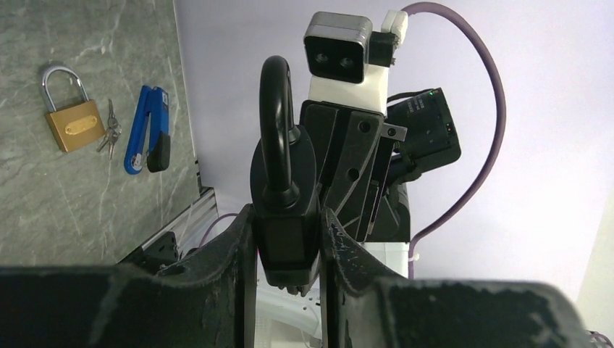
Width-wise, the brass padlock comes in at 6.0 cm.
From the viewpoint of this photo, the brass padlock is 39.5 cm away.
